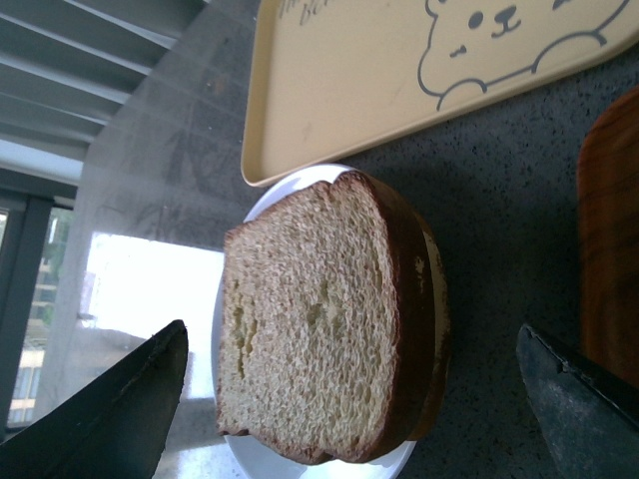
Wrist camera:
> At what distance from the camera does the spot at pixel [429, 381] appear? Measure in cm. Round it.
13
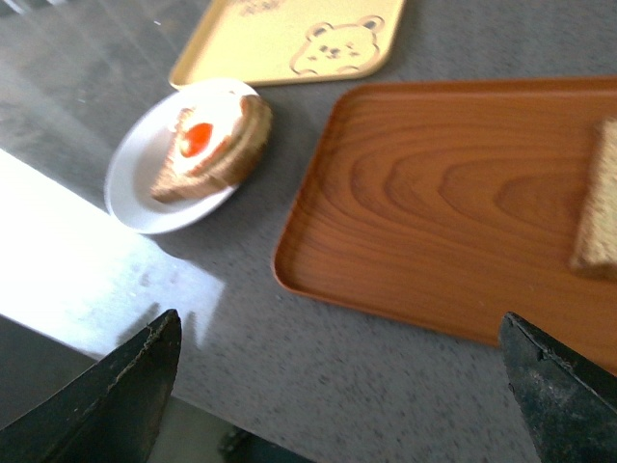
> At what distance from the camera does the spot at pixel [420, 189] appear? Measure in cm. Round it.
31
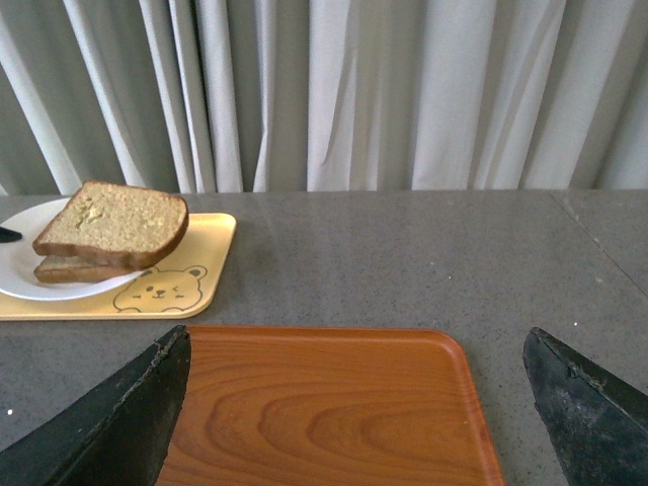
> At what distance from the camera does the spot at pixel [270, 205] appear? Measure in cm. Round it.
68
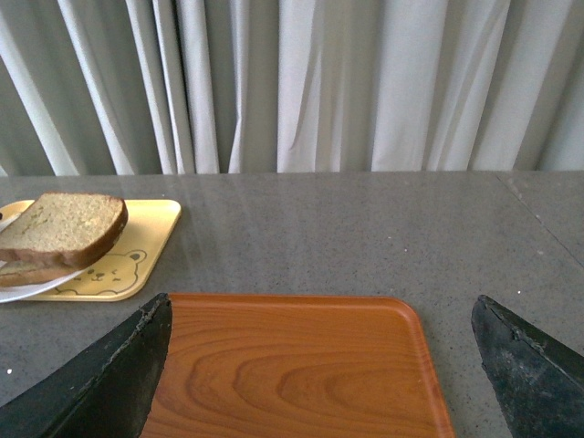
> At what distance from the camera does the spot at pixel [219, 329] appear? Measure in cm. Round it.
39
